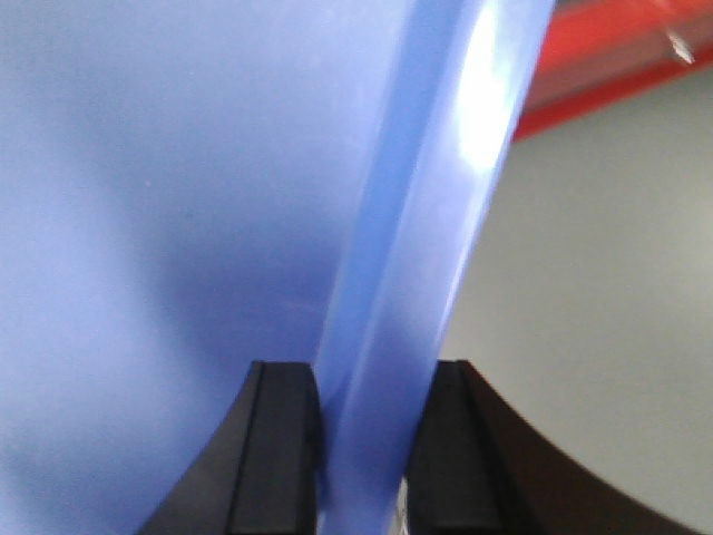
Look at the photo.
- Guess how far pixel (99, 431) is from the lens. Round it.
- Somewhere near 16 centimeters.
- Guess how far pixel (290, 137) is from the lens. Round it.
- Somewhere near 15 centimeters.
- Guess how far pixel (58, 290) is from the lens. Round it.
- Somewhere near 15 centimeters.
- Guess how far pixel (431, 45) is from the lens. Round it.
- Somewhere near 12 centimeters.
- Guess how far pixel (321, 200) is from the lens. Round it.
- Somewhere near 15 centimeters.
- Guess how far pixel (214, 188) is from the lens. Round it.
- Somewhere near 15 centimeters.
